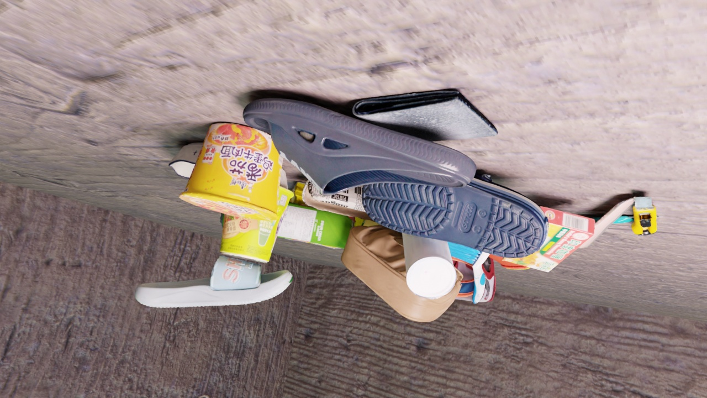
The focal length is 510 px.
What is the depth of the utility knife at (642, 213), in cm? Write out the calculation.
Edges: (644, 196), (644, 234)
True size parallel to the image plane ≈ 5.2 cm
Apparent size = 234 - 196 = 38 px
Depth = focal length · true size / apparent size = 510 · 5.2 / 38 = 69.8 cm
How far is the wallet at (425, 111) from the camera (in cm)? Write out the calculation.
Edges: (352, 110), (496, 133)
True size parallel to the image plane ≈ 14.9 cm
Apparent size = √((496 - 352)² + (133 - 110)²) = 146 px
Depth = focal length · true size / apparent size = 510 · 14.9 / 146 = 52.0 cm
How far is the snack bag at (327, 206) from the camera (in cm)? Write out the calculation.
Edges: (291, 202), (361, 202)
True size parallel to the image plane ≈ 14.6 cm
Apparent size = 361 - 291 = 70 px
Depth = focal length · true size / apparent size = 510 · 14.6 / 70 = 106.4 cm
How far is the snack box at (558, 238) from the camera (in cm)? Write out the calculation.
Edges: (491, 257), (595, 221)
True size parallel to the image plane ≈ 16.3 cm
Apparent size = √((595 - 491)² + (257 - 221)²) = 110 px
Depth = focal length · true size / apparent size = 510 · 16.3 / 110 = 75.6 cm
